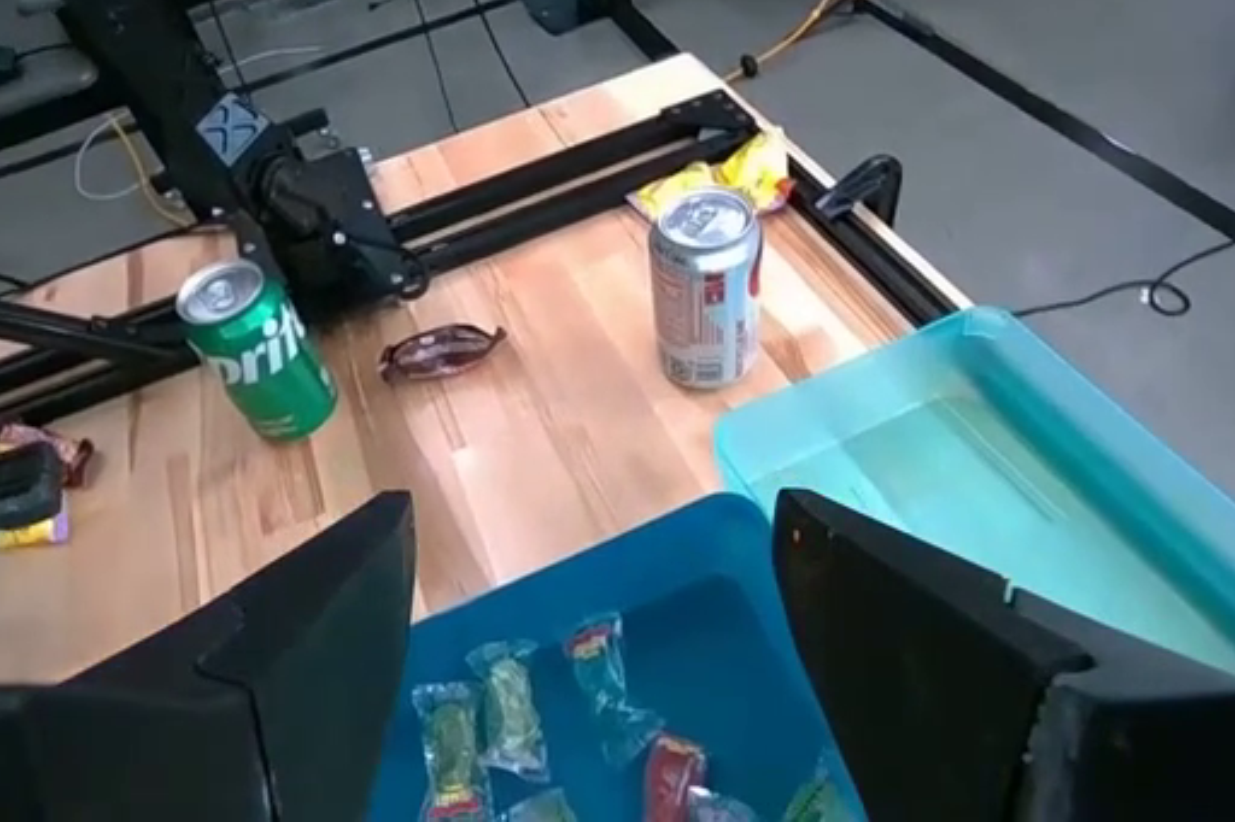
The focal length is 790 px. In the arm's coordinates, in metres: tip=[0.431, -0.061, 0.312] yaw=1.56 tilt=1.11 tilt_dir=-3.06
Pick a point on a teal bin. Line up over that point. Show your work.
Teal bin: pixel (953, 435)
Where the gripper would land: below the picture
Gap right in the picture ~ 0.188 m
Gap up in the picture ~ 0.234 m
Picture right, in the arm's axes = (cos(yaw), sin(yaw)) = (cos(1.56), sin(1.56)) = (0.011, 1.000)
Picture up, in the arm's axes = (-sin(yaw), cos(yaw)) = (-1.000, 0.011)
Move = gap right * picture right + gap up * picture up = 0.188 * (0.011, 1.000) + 0.234 * (-1.000, 0.011) = (-0.232, 0.191) m
Target = tip + move = (0.431, -0.061) + (-0.232, 0.191) = (0.199, 0.130) m
Length of the move = sqrt((-0.232)**2 + 0.191**2) = 0.301 m
Lined up already (within 0.02 m)? 0.301 >= 0.02, so no
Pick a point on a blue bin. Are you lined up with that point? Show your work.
Blue bin: pixel (679, 572)
Where the gripper would land: below the picture
Gap right in the picture ~ 0.015 m
Gap up in the picture ~ 0.152 m
Picture right, in the arm's axes = (cos(yaw), sin(yaw)) = (cos(1.56), sin(1.56)) = (0.011, 1.000)
Picture up, in the arm's axes = (-sin(yaw), cos(yaw)) = (-1.000, 0.011)
Move = gap right * picture right + gap up * picture up = 0.015 * (0.011, 1.000) + 0.152 * (-1.000, 0.011) = (-0.152, 0.017) m
Target = tip + move = (0.431, -0.061) + (-0.152, 0.017) = (0.279, -0.044) m
Length of the move = sqrt((-0.152)**2 + 0.017**2) = 0.153 m
Lined up (within 0.02 m)? 0.153 >= 0.02, so no
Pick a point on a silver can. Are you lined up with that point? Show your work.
Silver can: pixel (705, 232)
Where the gripper would land: below the picture
Gap right in the picture ~ 0.053 m
Gap up in the picture ~ 0.298 m
Picture right, in the arm's axes = (cos(yaw), sin(yaw)) = (cos(1.56), sin(1.56)) = (0.011, 1.000)
Picture up, in the arm's axes = (-sin(yaw), cos(yaw)) = (-1.000, 0.011)
Move = gap right * picture right + gap up * picture up = 0.053 * (0.011, 1.000) + 0.298 * (-1.000, 0.011) = (-0.297, 0.056) m
Target = tip + move = (0.431, -0.061) + (-0.297, 0.056) = (0.134, -0.005) m
Length of the move = sqrt((-0.297)**2 + 0.056**2) = 0.302 m
Lined up (within 0.02 m)? 0.302 >= 0.02, so no
